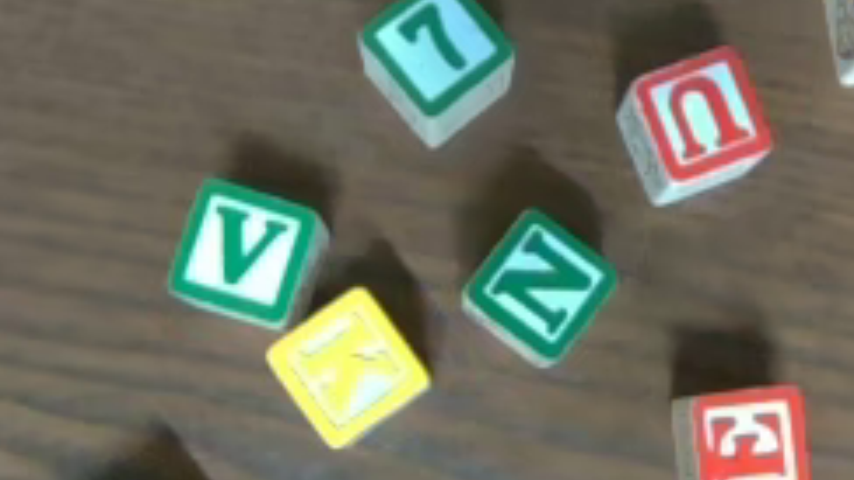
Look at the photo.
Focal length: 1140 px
teleop here, will the green block near (544, 282) fit between the pads at 4.4 centimetres open? Answer: Yes.
To grasp the yellow block near (351, 373), what opening width is needed? No need to be exact. Don't use digits. Answer: Three centimetres.
The red-lettered cube near (694, 124) — how wide is it in reality? No need to be exact. Don't use digits. Answer: Four centimetres.
How far does the green block near (544, 282) lie from the point of view of this shot? No need to be exact. Don't use digits. Answer: Twenty-nine centimetres.
